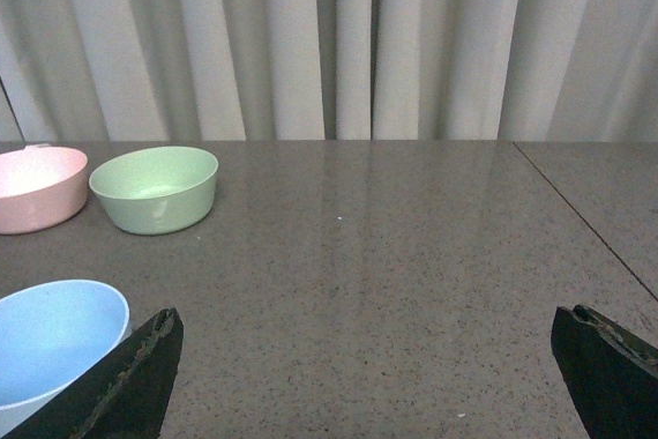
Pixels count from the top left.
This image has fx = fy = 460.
what's the forward distance to the free cup at (34, 352) from the fingertips along the tool axis
9.2 cm.
What's the left-right separation from the fingertips to the free cup at (34, 352)?
15.5 cm left.
